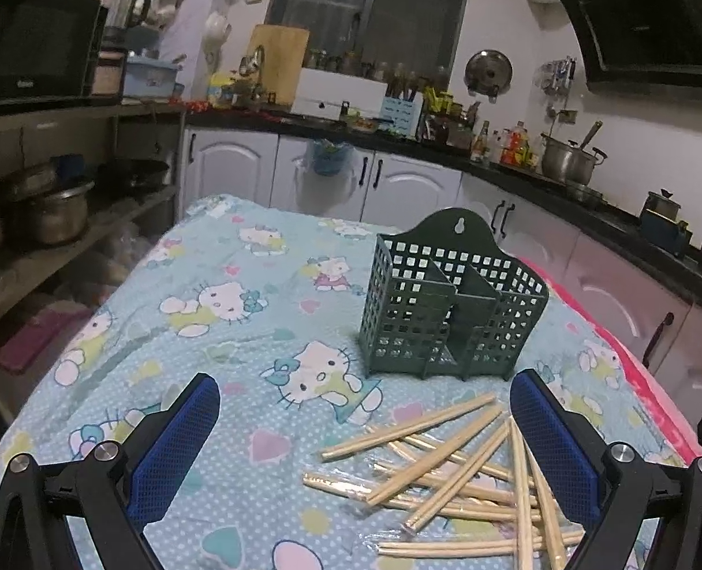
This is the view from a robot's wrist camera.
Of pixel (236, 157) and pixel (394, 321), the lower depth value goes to pixel (394, 321).
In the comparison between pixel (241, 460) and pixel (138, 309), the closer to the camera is pixel (241, 460).
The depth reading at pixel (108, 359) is 270 millimeters.
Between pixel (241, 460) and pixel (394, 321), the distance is 179 millimeters.
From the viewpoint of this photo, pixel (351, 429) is 272 millimeters away.
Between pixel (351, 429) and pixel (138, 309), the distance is 265 millimeters.
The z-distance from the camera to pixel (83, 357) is 260 millimeters.
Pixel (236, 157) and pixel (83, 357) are 1311 millimeters apart.
